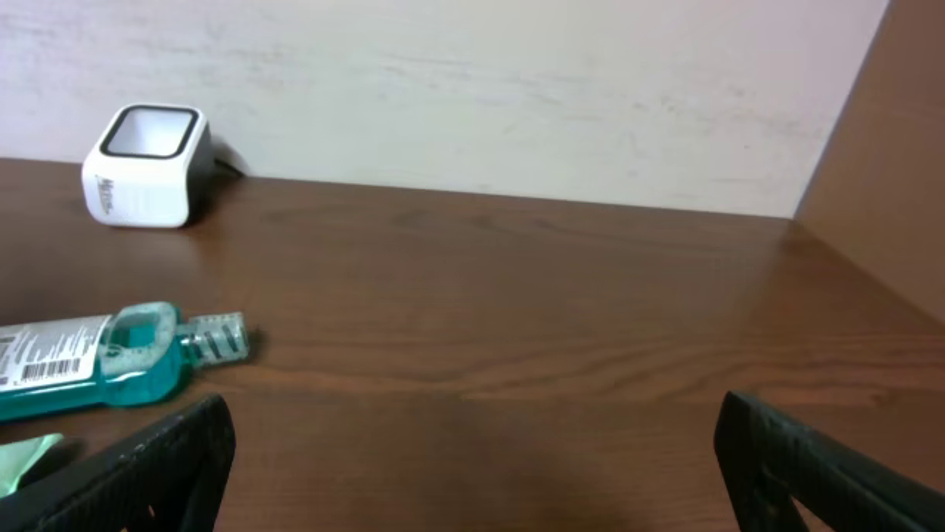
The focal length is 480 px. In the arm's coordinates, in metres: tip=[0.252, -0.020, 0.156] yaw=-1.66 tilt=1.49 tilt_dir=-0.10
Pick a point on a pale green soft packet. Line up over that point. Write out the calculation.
Pale green soft packet: pixel (27, 455)
Where the gripper would land: below the image
Offset right in the image ≈ -0.198 m
Offset up in the image ≈ 0.086 m
Image right, in the arm's axes = (cos(yaw), sin(yaw)) = (cos(-1.66), sin(-1.66)) = (-0.089, -0.996)
Image up, in the arm's axes = (-sin(yaw), cos(yaw)) = (0.996, -0.089)
Move = offset right × image right + offset up × image up = -0.198 × (-0.089, -0.996) + 0.086 × (0.996, -0.089) = (0.103, 0.190) m
Target = tip + move = (0.252, -0.020) + (0.103, 0.190) = (0.355, 0.170) m
Length of the move = √(0.103² + 0.190²) = 0.216 m
Lined up before the move (within 0.02 m)? 0.216 ≥ 0.02, so no
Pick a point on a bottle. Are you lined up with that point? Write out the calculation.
Bottle: pixel (115, 361)
Where the gripper would land: below the image
Offset right in the image ≈ -0.186 m
Offset up in the image ≈ 0.135 m
Image right, in the arm's axes = (cos(yaw), sin(yaw)) = (cos(-1.66), sin(-1.66)) = (-0.089, -0.996)
Image up, in the arm's axes = (-sin(yaw), cos(yaw)) = (0.996, -0.089)
Move = offset right × image right + offset up × image up = -0.186 × (-0.089, -0.996) + 0.135 × (0.996, -0.089) = (0.151, 0.173) m
Target = tip + move = (0.252, -0.020) + (0.151, 0.173) = (0.403, 0.153) m
Length of the move = √(0.151² + 0.173²) = 0.230 m
Lined up (within 0.02 m)? 0.230 ≥ 0.02, so no
